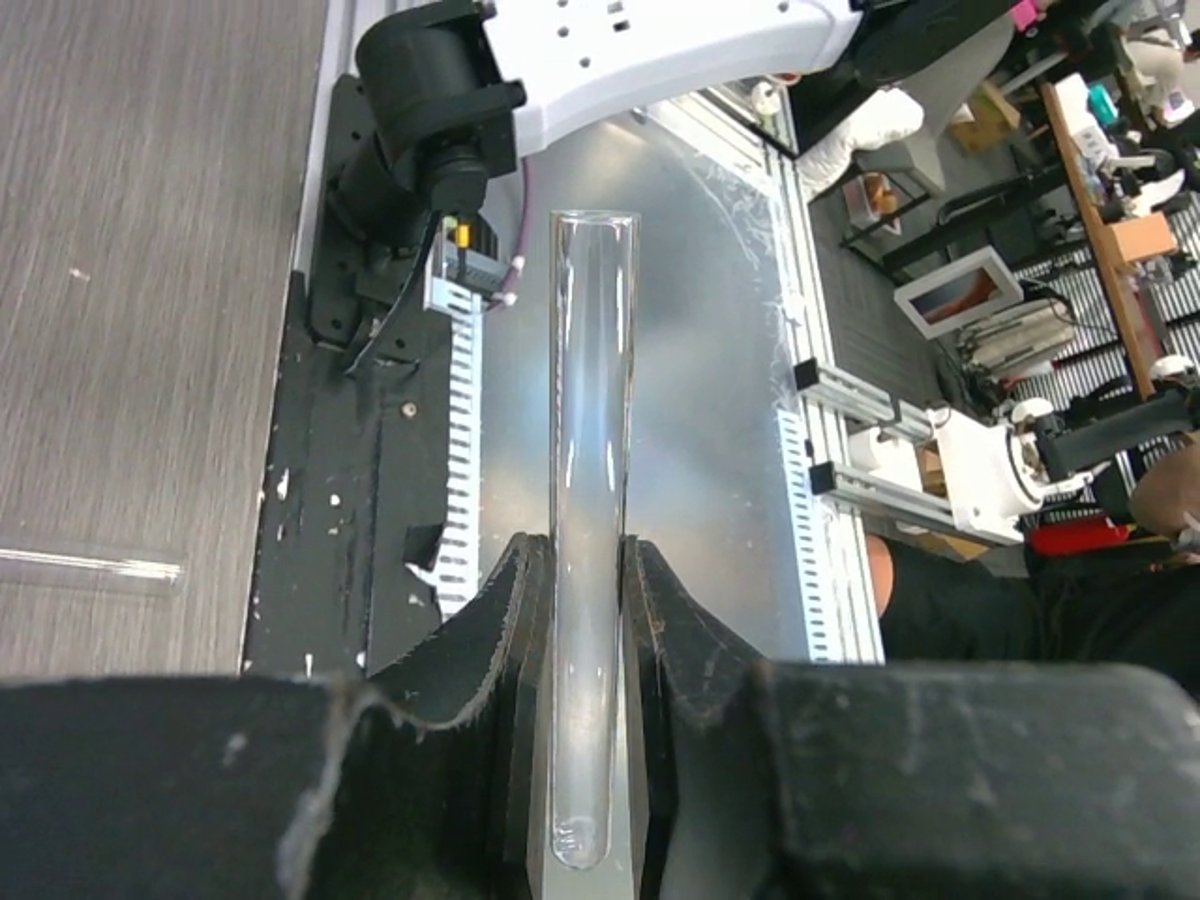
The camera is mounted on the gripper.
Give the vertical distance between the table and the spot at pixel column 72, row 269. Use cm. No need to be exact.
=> 0 centimeters
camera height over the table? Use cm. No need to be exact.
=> 38 centimeters
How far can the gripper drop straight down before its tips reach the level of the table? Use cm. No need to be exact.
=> 27 centimeters
